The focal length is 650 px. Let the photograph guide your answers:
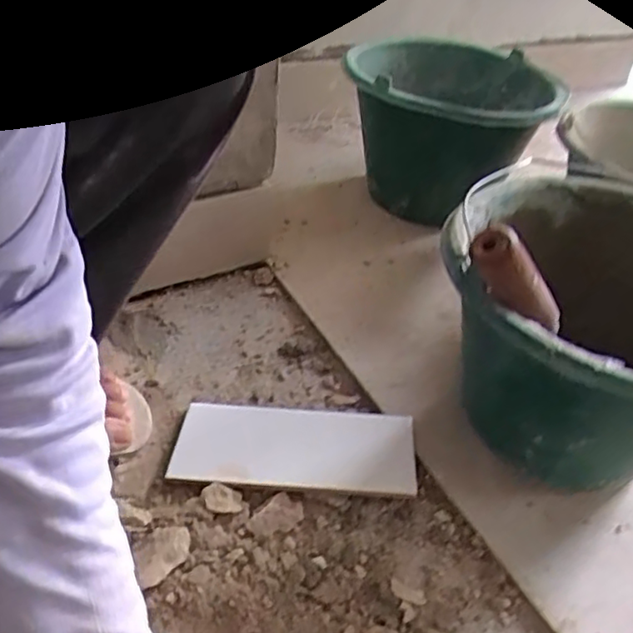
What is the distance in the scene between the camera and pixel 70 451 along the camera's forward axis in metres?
0.328

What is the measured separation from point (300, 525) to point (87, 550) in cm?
20.8

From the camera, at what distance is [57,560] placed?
313 mm

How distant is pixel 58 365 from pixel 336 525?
0.266m

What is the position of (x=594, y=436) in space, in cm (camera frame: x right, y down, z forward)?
(19.0, 8.2, 44.3)

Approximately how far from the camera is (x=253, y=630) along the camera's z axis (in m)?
0.431

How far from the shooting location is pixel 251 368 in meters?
0.621

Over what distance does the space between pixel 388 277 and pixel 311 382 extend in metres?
0.172

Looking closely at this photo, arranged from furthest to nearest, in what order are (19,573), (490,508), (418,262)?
(418,262)
(490,508)
(19,573)

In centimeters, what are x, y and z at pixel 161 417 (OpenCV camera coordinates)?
(-13.6, 8.8, 56.5)

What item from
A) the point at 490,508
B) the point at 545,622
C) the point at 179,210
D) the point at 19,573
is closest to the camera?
the point at 19,573

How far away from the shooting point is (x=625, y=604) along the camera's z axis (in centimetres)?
45.8

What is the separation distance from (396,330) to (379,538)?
0.226 meters

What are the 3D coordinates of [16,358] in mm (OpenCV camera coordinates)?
(-147, 21, 316)

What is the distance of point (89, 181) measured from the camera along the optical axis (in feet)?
1.131

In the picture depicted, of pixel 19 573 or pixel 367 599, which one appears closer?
pixel 19 573

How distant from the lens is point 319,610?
0.445 m

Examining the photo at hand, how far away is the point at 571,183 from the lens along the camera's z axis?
564 mm

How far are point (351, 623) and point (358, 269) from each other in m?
0.393

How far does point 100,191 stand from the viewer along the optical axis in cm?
35.4

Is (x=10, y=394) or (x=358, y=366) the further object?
(x=358, y=366)

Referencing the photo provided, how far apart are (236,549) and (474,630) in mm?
174

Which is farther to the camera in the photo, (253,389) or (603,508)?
(253,389)
